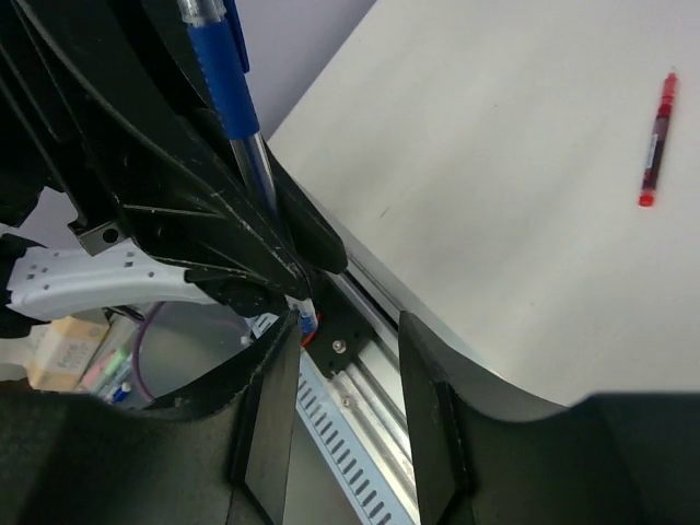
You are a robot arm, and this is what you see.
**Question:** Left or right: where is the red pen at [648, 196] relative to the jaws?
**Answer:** Right.

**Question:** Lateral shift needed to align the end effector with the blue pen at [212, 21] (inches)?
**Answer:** 1.3 inches to the left.

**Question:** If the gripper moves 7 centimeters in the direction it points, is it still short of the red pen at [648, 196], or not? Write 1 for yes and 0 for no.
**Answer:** 1

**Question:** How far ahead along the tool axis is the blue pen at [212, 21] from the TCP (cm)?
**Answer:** 3.0 centimeters.

